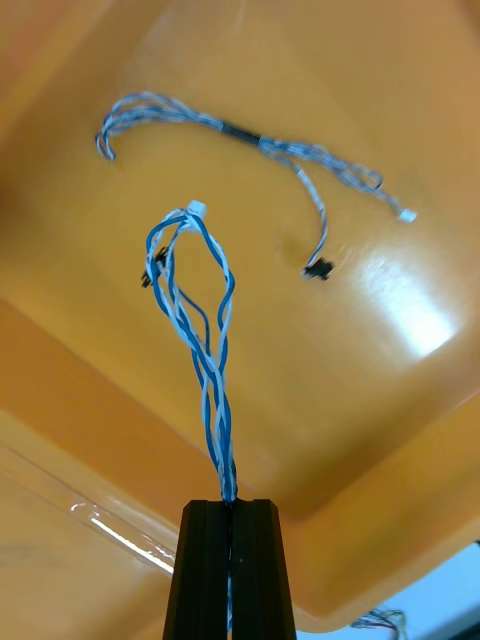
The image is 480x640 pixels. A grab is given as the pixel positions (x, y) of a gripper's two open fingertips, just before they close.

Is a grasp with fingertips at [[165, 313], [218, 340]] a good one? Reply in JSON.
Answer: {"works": false, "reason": "too_narrow"}

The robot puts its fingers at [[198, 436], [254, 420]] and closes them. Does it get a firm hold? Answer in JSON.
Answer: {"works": true}

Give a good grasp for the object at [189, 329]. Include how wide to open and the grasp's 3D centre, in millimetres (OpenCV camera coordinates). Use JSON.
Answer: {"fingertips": [[183, 402], [263, 400]], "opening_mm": 40, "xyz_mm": [-4, 41, 198]}

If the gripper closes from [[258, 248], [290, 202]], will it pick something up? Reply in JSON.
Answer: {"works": false, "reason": "misses"}

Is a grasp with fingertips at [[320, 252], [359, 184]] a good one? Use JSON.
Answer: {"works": false, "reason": "finger_hits_object"}

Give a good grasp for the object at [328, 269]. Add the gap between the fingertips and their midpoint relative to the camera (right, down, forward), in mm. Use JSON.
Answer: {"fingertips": [[298, 287], [324, 233]], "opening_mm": 32, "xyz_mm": [44, -32, 217]}

